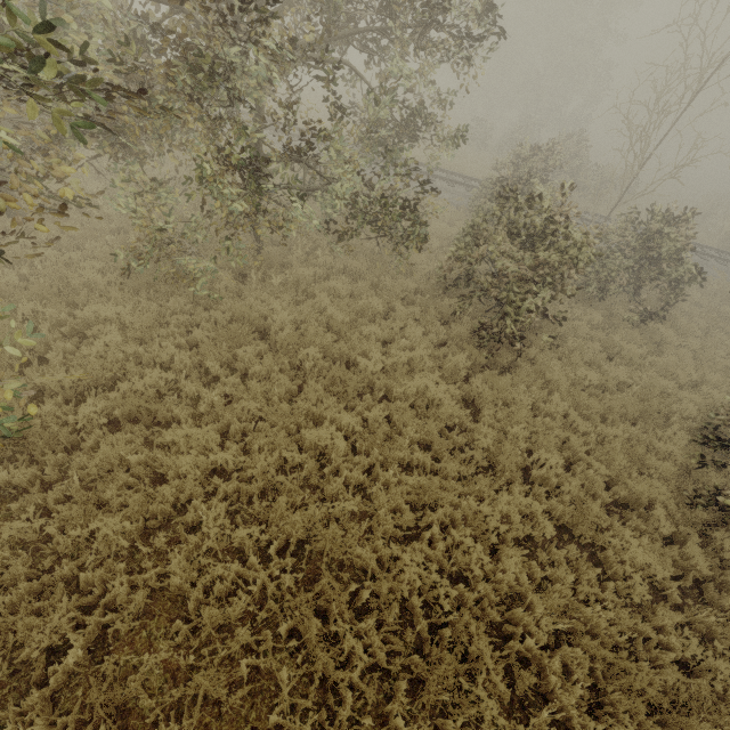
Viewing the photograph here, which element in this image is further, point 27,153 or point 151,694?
point 151,694

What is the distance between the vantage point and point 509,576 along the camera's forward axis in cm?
516

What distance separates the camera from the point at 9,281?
712 centimetres

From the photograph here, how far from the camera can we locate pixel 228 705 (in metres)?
3.87

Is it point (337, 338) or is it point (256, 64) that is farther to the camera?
point (337, 338)

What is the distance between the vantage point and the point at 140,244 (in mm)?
8586

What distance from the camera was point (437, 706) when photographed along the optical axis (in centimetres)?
427

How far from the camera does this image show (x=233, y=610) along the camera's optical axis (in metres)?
4.28

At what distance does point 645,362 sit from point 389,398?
8116 millimetres

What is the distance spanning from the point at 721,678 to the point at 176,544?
739 cm

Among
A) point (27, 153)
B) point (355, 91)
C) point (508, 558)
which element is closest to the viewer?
point (27, 153)

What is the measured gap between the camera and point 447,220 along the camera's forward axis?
15.2 metres

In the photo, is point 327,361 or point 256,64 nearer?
point 256,64

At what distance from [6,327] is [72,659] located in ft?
17.6

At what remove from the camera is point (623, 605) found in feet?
17.6

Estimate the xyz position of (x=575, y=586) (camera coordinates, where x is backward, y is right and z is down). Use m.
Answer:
(-5.28, 3.04, 3.21)

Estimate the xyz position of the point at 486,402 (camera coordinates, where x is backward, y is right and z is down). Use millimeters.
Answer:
(-7684, 2557, 780)

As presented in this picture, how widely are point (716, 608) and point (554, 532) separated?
2781 millimetres

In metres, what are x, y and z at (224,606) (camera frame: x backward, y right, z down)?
(-4.51, -1.74, 2.98)

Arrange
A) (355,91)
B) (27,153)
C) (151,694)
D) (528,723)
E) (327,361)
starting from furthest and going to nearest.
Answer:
(355,91) > (327,361) > (528,723) > (151,694) > (27,153)

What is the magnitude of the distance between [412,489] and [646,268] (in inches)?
430

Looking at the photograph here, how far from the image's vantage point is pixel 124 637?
153 inches

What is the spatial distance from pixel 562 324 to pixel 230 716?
11.4m
